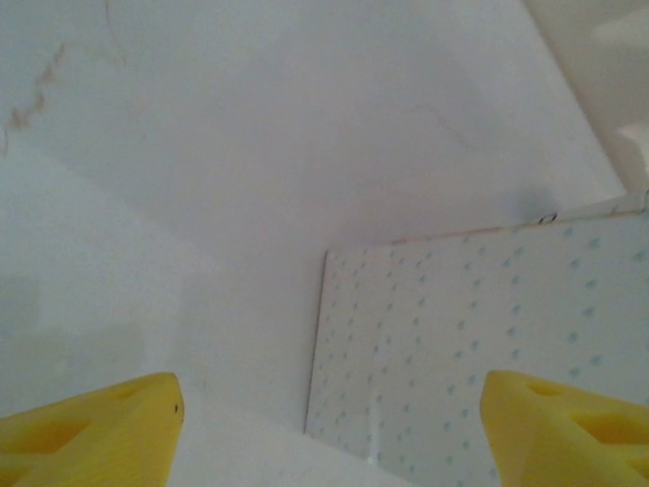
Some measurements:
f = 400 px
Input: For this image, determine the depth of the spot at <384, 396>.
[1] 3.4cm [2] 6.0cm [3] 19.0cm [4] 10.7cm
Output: [3]
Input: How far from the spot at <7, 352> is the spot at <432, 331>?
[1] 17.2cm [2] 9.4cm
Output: [1]
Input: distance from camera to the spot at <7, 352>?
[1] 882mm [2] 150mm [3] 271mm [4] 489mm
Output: [2]
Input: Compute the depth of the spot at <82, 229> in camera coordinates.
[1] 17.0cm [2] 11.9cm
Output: [1]
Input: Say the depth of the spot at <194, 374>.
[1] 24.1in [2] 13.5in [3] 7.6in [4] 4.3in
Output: [3]
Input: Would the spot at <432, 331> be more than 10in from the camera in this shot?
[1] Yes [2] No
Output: [2]
